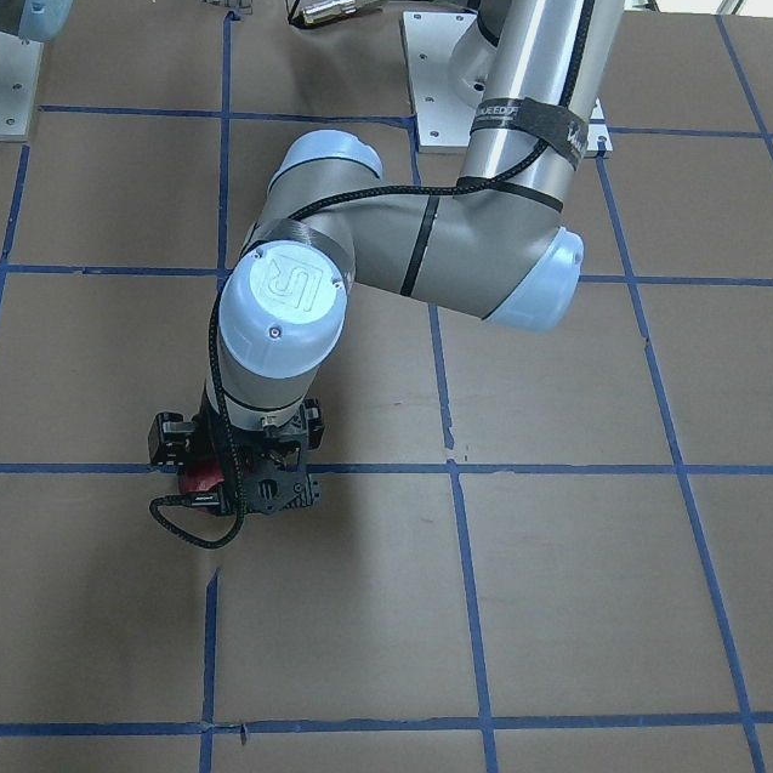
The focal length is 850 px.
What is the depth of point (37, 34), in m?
0.92
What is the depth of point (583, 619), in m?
0.80
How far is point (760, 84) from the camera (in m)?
1.16
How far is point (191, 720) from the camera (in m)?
0.74
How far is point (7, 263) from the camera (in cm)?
96.4
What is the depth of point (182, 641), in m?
0.77
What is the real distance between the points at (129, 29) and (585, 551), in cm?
87.6
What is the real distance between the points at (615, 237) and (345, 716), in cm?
64.2
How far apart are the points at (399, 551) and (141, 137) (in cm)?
59.5
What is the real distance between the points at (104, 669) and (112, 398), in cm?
27.0
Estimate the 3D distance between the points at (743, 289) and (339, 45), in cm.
59.9
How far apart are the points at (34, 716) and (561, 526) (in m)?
0.52
